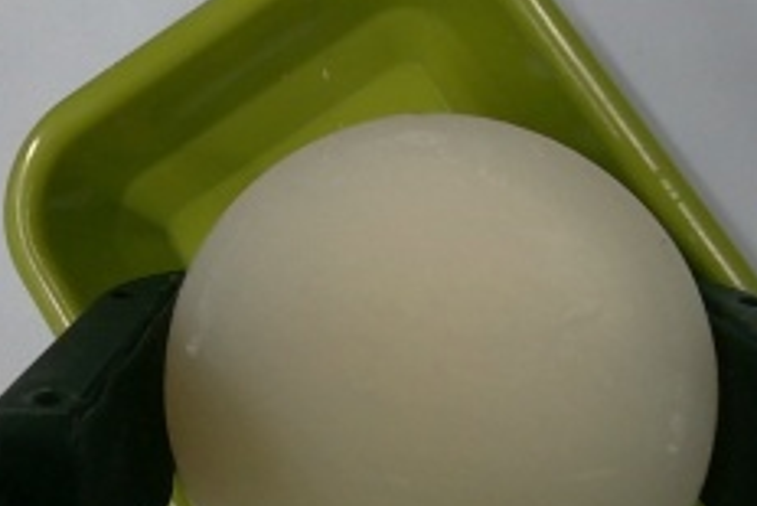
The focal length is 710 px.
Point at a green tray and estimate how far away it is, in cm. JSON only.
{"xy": [396, 17], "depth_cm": 12.5}
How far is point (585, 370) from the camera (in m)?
0.064
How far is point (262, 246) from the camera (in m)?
0.071
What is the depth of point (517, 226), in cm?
6.6
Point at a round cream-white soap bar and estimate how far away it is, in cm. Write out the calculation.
Location: (445, 357)
Endpoints: (168, 385), (712, 385)
Size in the image = 712 - 168 = 544 px
Real size ≈ 5.3 cm
Depth = focal length × real size / size in the image = 710 × 5.3 / 544 = 6.9 cm
